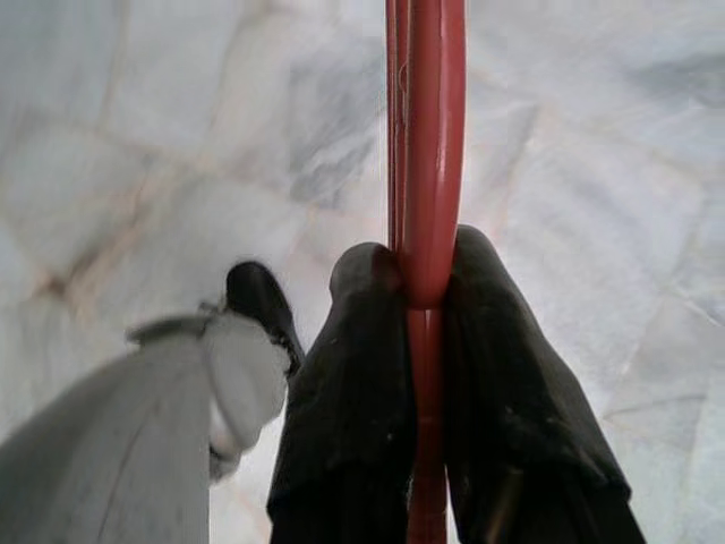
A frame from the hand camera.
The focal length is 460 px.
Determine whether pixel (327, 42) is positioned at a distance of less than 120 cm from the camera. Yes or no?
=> yes
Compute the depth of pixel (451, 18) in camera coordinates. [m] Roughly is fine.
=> Close to 0.07 m.
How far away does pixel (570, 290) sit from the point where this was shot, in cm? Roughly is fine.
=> 63 cm, roughly.
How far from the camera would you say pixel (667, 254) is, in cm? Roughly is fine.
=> Estimated at 65 cm.
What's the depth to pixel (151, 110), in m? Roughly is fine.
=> It's roughly 0.61 m from the lens.
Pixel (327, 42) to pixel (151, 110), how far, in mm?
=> Straight line: 252 mm.
